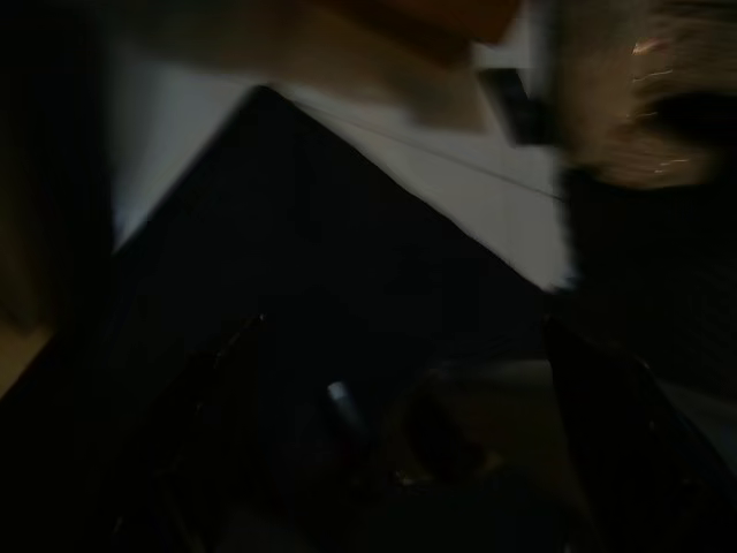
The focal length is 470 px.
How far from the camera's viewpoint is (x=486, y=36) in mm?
905

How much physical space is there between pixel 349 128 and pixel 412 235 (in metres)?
0.245

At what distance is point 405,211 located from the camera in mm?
903

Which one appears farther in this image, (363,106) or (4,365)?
(363,106)

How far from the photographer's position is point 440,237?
92.4 cm

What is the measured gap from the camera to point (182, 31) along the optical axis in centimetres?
86.9

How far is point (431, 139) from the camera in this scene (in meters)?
1.015

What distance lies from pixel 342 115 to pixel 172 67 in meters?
0.323

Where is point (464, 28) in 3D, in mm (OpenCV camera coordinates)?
(175, -473, 891)

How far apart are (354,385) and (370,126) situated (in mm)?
509

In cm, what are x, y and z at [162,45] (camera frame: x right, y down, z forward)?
(-38.7, -42.4, 85.6)

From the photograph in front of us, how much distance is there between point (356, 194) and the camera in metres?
0.874

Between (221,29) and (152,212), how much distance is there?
41.6 cm

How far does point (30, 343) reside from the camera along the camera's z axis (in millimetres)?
570

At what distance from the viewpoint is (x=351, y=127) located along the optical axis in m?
0.917

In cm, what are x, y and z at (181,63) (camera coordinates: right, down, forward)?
(-35.4, -39.0, 85.7)

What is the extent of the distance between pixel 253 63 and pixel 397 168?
338 millimetres

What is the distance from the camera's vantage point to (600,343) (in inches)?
3.67

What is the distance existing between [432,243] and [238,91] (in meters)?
0.461

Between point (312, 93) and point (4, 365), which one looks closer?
point (4, 365)

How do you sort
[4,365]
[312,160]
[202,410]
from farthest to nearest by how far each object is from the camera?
1. [312,160]
2. [4,365]
3. [202,410]

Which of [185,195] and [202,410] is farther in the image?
[185,195]

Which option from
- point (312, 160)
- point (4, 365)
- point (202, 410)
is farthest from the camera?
point (312, 160)
